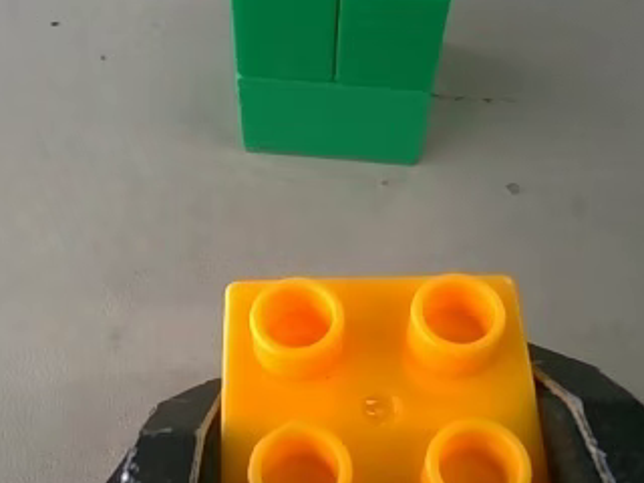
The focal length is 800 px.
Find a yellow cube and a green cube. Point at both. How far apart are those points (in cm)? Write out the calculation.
Yellow cube: pixel (379, 449), depth ≈ 8.0 cm
Green cube: pixel (339, 7), depth ≈ 11.4 cm
Gap across the image ≈ 6.0 cm
Depth gap = 11.4 - 8.0 = 3.4 cm
Straight-line distance = √(gap across the image² + depth gap²) = √(6.0² + 3.4²) = 6.9 cm
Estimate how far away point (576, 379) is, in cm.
8.4
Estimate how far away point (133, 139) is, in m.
0.146
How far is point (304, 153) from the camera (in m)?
0.143
